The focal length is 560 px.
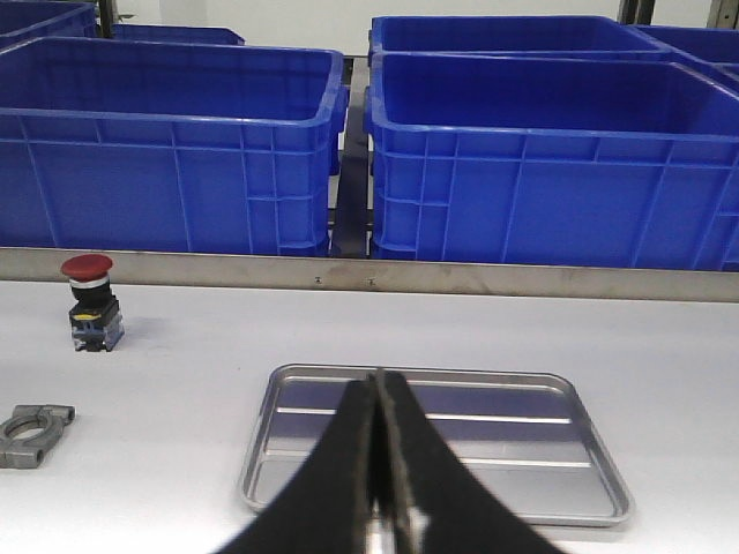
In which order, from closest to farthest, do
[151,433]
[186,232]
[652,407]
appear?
1. [151,433]
2. [652,407]
3. [186,232]

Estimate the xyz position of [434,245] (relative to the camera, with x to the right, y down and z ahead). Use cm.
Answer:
(6.1, -2.0, 56.8)

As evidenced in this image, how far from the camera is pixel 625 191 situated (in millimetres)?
526

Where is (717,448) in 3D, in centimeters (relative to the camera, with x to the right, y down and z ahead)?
(23.3, 12.4, 38.7)

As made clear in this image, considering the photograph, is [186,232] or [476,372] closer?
[476,372]

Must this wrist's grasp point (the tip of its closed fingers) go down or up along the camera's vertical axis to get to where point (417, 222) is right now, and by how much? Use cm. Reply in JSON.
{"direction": "up", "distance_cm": 7.4}

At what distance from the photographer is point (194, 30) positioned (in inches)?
64.69

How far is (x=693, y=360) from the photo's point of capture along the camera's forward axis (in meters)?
0.48

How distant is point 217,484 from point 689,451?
0.31m

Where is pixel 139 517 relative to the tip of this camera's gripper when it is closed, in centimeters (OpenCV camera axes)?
(-13.2, 11.0, 20.3)

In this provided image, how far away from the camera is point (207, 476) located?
1.149 ft

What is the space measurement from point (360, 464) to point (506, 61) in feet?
2.38

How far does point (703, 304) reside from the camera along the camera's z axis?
0.58 metres

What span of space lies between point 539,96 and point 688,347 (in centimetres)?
38.7

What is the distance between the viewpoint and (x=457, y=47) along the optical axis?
37.92 inches

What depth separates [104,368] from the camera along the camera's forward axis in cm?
45.0

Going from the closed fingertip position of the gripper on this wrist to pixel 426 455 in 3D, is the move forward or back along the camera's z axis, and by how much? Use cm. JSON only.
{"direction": "back", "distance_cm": 3.4}

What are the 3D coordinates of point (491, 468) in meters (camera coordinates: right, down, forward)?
(0.074, 0.129, 0.360)

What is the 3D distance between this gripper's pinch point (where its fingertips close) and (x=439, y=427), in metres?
0.29

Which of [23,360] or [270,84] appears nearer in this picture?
[23,360]

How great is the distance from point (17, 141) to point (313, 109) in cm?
35.6

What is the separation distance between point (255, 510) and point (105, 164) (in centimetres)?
36.2

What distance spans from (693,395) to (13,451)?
0.47 meters

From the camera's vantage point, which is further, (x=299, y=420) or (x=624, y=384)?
(x=624, y=384)

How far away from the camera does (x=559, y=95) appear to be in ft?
2.44

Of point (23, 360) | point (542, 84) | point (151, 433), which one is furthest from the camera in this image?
point (542, 84)

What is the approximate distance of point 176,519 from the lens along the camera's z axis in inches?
12.57
